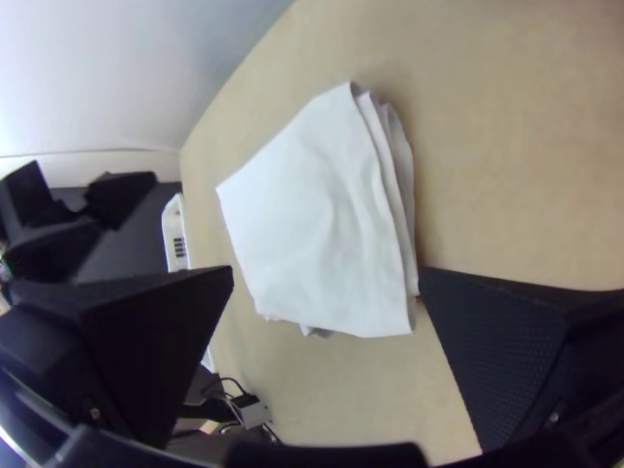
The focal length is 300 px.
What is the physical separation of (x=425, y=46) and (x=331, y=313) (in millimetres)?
252

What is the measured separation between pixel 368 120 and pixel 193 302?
0.640 feet

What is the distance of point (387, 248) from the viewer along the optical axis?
8.99 inches

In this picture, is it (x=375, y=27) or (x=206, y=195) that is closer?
(x=375, y=27)

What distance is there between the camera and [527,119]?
0.15 metres

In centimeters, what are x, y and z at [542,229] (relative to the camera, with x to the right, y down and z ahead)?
(15.5, 0.2, 15.8)

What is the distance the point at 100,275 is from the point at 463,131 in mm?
1769

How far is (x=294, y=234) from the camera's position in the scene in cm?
29.5

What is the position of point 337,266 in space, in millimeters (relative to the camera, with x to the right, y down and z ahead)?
(22, 29, 259)

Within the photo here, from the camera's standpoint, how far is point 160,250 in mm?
1576

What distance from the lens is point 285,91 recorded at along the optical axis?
14.21 inches

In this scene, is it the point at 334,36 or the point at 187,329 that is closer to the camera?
the point at 187,329

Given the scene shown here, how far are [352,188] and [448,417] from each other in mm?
243

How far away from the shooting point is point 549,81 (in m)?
0.13

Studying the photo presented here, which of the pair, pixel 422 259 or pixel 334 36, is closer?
pixel 422 259

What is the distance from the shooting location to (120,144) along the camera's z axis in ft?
3.12

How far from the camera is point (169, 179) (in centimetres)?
162.1

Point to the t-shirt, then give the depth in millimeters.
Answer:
(328,225), 258 millimeters
